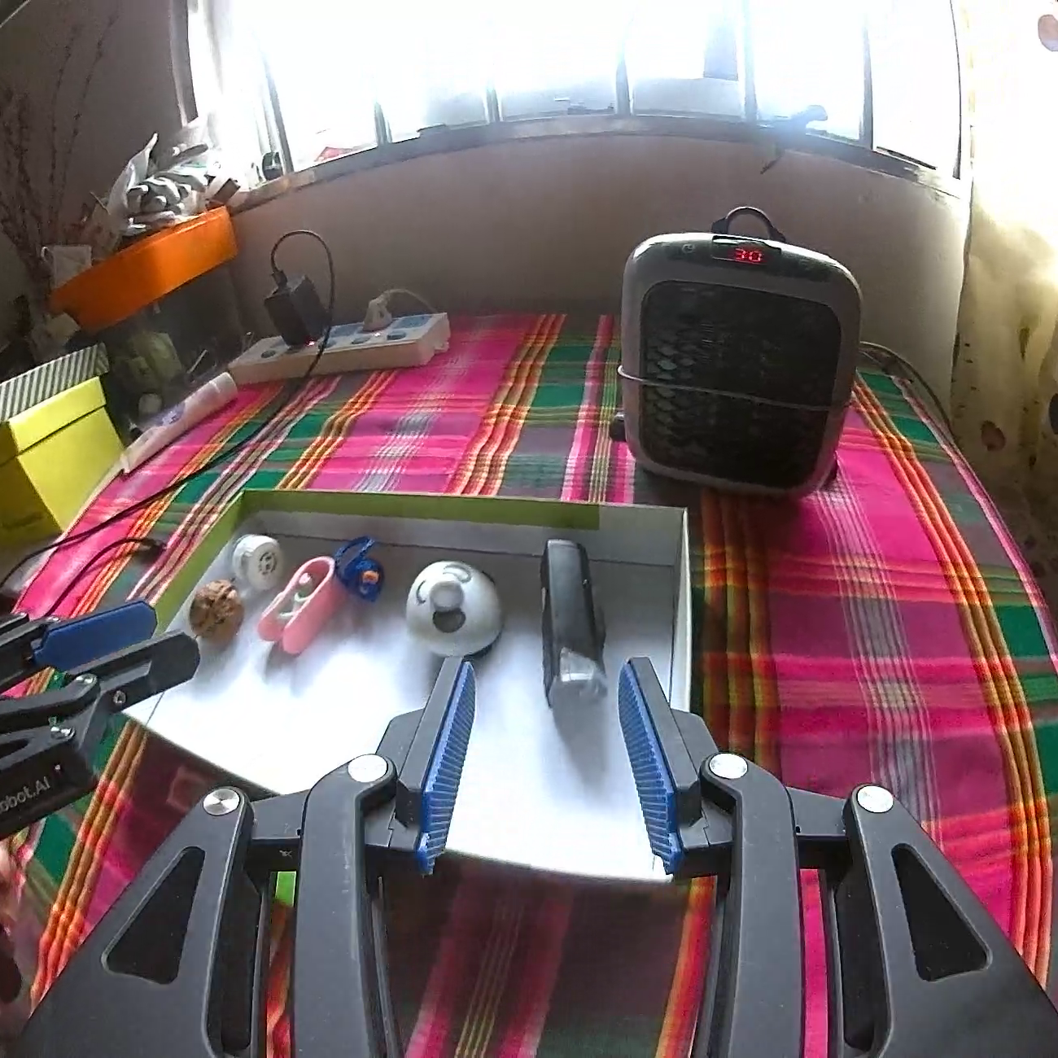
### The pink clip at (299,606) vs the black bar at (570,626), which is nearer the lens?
black bar

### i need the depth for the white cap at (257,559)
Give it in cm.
22.8

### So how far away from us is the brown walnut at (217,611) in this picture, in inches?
8.0

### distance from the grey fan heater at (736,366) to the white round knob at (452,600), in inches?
6.4

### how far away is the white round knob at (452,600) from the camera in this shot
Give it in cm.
19.8

